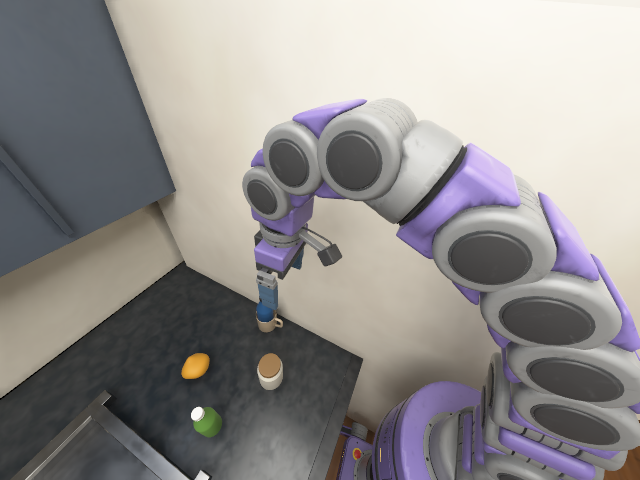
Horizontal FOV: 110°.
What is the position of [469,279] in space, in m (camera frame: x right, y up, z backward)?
(0.126, -0.033, -0.189)

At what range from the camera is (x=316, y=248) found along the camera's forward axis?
32.6 centimetres

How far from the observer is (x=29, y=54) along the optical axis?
44.7 centimetres

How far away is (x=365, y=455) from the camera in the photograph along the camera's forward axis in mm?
1121

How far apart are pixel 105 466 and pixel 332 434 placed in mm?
681

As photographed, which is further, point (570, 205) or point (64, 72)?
point (64, 72)

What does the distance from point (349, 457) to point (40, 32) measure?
5.883 feet

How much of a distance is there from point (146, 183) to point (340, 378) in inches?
39.54

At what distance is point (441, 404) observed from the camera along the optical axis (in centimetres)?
56.8

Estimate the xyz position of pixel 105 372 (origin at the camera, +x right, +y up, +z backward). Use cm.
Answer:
(-80.6, -49.8, -84.3)

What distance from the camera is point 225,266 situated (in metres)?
1.032

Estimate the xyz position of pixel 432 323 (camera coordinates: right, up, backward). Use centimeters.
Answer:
(32.9, -24.4, -65.6)

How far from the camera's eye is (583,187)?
1.117 feet

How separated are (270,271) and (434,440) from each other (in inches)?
20.66

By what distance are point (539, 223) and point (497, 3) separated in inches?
12.46

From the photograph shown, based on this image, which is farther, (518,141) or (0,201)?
(0,201)

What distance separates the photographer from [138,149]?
0.679m

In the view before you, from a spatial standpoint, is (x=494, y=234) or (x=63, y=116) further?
(x=63, y=116)

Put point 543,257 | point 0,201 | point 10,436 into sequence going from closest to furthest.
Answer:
point 543,257, point 0,201, point 10,436

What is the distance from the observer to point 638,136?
0.289 metres

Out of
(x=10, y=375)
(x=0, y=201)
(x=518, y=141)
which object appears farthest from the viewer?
(x=10, y=375)

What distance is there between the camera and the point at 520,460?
308 mm

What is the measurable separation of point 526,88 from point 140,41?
787mm
